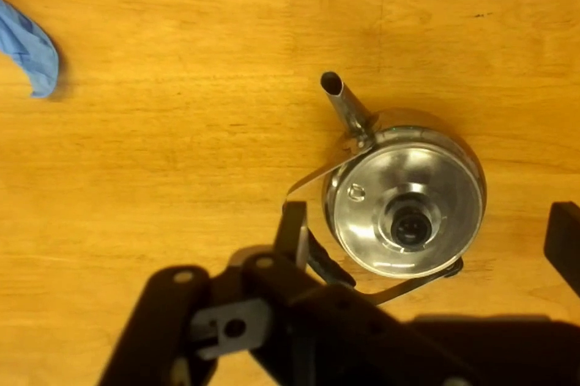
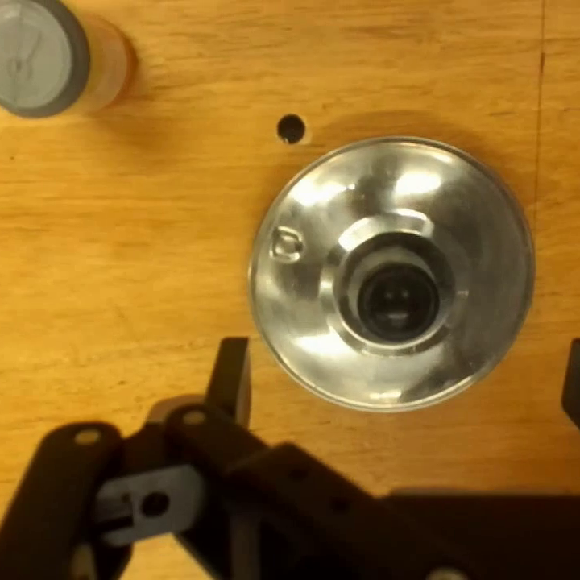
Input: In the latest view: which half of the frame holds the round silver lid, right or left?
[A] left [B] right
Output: B
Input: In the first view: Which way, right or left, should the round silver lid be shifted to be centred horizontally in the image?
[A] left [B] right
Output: A
